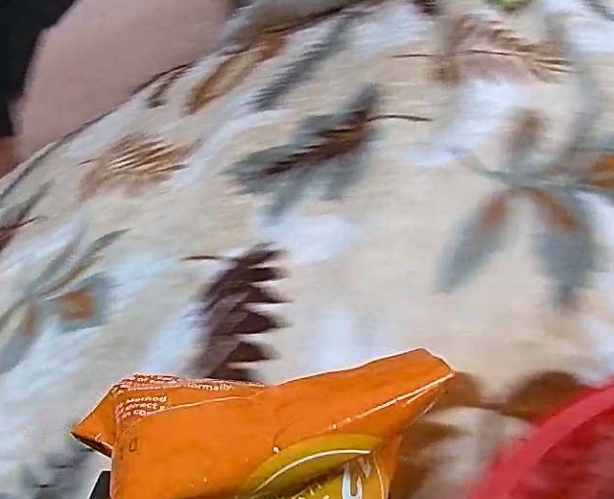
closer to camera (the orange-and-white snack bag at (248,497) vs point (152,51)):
orange-and-white snack bag at (248,497)
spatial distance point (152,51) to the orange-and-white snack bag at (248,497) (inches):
31.4
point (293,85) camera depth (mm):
560
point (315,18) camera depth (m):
0.686
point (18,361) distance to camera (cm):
37.8
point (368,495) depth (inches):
3.5
